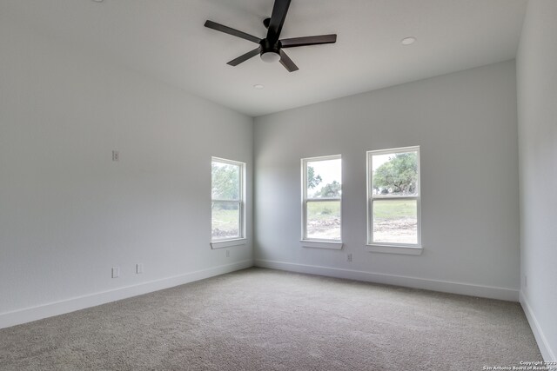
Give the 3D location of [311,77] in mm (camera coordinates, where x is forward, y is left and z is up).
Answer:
(4289, -447, 1478)

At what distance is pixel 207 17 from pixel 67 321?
3229mm

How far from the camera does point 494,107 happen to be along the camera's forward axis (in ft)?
12.6

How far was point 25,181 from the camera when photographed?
3.08 metres

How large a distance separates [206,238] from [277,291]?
1515 mm

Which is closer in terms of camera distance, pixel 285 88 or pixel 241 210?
pixel 285 88

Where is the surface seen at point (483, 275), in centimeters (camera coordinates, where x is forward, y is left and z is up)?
(384, -251, -111)

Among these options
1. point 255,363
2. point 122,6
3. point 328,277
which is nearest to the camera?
point 255,363

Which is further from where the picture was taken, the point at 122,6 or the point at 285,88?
the point at 285,88

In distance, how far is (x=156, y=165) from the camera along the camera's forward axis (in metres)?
4.32

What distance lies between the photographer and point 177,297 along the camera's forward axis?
152 inches

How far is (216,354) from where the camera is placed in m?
2.39

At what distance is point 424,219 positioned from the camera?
427 centimetres

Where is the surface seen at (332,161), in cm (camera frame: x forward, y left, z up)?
(524, -90, 41)

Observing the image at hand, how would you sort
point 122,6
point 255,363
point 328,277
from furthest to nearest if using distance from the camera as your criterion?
point 328,277, point 122,6, point 255,363

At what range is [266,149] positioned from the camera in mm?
5883

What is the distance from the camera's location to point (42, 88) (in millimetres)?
3236

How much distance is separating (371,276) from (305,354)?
2.52 meters

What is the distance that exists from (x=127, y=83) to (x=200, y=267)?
2.80 metres

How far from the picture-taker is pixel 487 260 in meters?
3.82

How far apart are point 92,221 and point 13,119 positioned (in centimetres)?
127

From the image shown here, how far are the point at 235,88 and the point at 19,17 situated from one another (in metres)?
2.47

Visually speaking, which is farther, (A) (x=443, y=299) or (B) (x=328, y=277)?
(B) (x=328, y=277)
